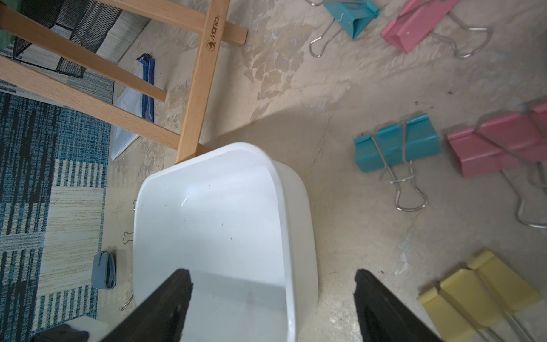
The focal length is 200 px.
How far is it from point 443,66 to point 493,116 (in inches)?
1.72

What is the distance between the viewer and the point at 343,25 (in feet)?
0.596

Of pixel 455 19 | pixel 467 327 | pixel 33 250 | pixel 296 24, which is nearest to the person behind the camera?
pixel 467 327

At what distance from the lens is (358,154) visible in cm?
15.7

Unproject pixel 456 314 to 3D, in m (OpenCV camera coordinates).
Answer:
(0.107, 0.078, 0.119)

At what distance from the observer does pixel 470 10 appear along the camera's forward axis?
0.137 m

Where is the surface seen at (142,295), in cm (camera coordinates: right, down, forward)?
(-15.8, 14.0, 24.1)

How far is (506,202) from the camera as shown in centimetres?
12.1

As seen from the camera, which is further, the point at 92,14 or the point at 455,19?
the point at 92,14

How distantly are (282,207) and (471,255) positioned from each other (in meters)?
0.122

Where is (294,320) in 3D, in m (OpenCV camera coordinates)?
(0.013, 0.085, 0.124)

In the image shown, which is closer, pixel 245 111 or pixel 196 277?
pixel 245 111

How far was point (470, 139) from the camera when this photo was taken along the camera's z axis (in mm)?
124

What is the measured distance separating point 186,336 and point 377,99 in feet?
0.877

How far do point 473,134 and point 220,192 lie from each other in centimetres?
24.8

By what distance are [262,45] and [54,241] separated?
71.1 cm

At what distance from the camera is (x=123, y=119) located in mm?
221

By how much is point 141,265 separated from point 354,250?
0.822ft

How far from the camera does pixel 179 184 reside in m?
0.264

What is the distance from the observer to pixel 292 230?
0.144 meters

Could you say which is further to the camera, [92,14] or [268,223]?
[92,14]

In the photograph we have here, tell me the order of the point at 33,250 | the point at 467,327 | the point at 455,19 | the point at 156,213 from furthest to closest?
1. the point at 33,250
2. the point at 156,213
3. the point at 455,19
4. the point at 467,327

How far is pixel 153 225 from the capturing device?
27.3 cm
